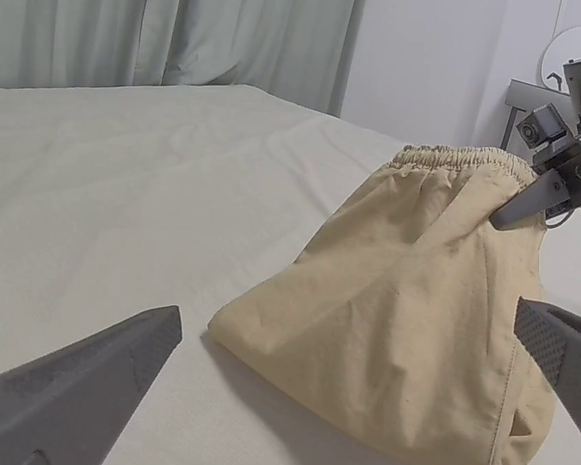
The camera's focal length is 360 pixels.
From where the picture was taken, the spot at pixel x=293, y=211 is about 23 inches away.
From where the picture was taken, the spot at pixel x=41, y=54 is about 35 inches away.
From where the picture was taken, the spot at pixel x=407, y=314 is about 9 inches away.
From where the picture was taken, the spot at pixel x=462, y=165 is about 10 inches away.
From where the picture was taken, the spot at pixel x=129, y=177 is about 22 inches away.
